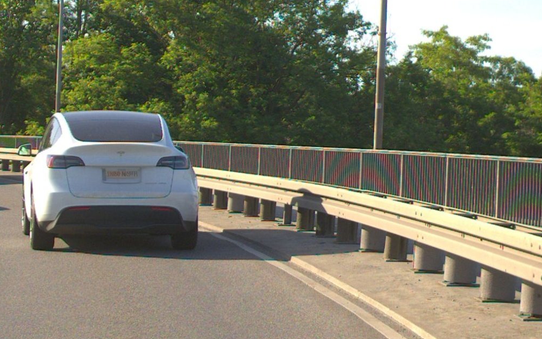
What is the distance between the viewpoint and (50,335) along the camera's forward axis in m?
13.0

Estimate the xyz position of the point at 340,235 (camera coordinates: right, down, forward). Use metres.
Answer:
(0.83, 0.79, 22.16)

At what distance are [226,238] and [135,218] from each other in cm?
291

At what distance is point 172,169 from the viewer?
20.3 meters

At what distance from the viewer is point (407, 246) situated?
59.9 feet

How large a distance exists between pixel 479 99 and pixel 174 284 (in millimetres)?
51380

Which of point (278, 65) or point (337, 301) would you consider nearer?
point (337, 301)

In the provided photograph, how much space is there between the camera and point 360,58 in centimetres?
6064

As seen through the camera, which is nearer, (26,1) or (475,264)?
(475,264)

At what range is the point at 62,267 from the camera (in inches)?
736

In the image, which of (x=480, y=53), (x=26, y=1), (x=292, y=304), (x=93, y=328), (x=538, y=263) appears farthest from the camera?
(x=480, y=53)

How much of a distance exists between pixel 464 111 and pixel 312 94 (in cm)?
930

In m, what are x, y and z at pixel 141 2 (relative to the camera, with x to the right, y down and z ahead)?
(-4.25, -5.43, 60.53)

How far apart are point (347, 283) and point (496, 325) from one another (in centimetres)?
410

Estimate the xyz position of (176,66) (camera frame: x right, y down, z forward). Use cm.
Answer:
(-319, -341, 6189)

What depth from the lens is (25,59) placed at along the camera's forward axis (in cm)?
6726

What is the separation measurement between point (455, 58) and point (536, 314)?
62.0m

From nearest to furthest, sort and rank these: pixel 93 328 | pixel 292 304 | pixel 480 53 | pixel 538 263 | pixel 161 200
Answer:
pixel 538 263 → pixel 93 328 → pixel 292 304 → pixel 161 200 → pixel 480 53

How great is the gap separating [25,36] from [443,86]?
15306 millimetres

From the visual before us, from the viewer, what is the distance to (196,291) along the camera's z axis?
54.0ft

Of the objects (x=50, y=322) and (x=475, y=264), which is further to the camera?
(x=475, y=264)

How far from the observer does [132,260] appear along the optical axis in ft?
63.9

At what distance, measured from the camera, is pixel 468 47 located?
76253 mm
